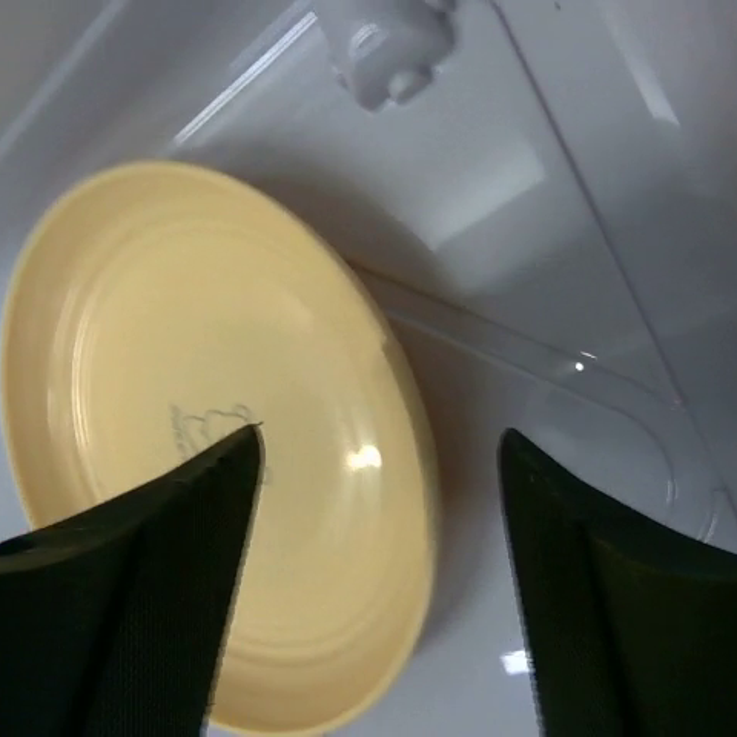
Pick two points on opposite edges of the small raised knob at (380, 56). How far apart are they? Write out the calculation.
Physical span ≈ 3.5 cm
Edge pixels: (329, 56), (449, 56)
Span in the image = 449 - 329 = 120 px
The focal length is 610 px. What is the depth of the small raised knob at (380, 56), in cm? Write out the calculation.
Distance from the camera = focal length · physical span / span in the image = 610 · 3.5 / 120 = 17.8 cm
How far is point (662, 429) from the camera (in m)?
0.152
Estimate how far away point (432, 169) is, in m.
0.169
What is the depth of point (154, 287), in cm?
21.5
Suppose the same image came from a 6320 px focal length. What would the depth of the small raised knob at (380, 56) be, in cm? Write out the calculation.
Distance from the camera = focal length · physical span / span in the image = 6320 · 3.5 / 120 = 184.3 cm
